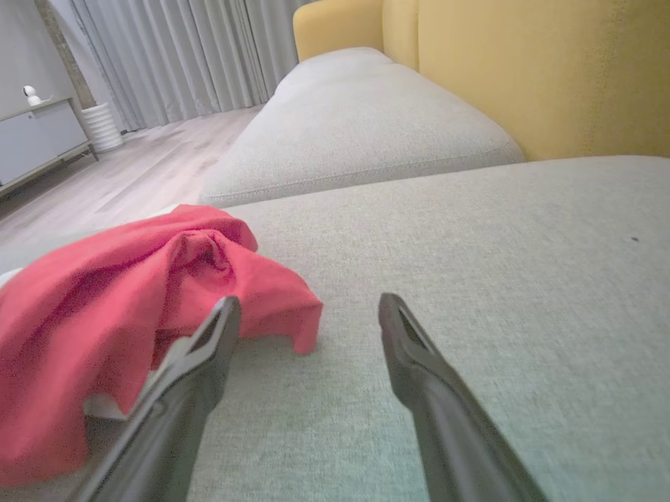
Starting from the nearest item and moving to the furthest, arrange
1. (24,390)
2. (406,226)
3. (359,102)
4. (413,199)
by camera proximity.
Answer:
(24,390), (406,226), (413,199), (359,102)

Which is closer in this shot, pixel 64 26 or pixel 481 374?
pixel 481 374

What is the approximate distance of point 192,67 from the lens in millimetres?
3348

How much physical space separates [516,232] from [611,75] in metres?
0.349

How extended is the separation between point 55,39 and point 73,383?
3.637 meters

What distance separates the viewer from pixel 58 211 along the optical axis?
1753 mm

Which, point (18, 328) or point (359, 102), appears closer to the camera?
point (18, 328)

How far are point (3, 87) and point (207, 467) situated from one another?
131.69 inches

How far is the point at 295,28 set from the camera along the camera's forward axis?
251.4 centimetres

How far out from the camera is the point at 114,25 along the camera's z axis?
3147 mm

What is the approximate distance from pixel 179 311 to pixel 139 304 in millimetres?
18

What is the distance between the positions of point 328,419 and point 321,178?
17.45 inches

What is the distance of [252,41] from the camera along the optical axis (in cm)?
325.2

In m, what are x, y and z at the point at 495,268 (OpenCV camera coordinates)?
(0.102, 0.012, 0.228)

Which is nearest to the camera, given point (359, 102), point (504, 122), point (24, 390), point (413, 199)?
point (24, 390)

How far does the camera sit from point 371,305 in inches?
8.36

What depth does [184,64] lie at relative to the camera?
3.335 m

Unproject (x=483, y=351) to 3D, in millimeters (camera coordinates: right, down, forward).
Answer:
(75, 51, 176)

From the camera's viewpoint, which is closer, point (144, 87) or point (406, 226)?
point (406, 226)

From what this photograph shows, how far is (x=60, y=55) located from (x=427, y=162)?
3482 mm

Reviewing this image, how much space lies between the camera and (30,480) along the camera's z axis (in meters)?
0.127

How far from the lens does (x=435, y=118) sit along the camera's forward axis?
2.093 ft

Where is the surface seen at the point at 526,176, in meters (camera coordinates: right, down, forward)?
(0.184, -0.071, 0.351)
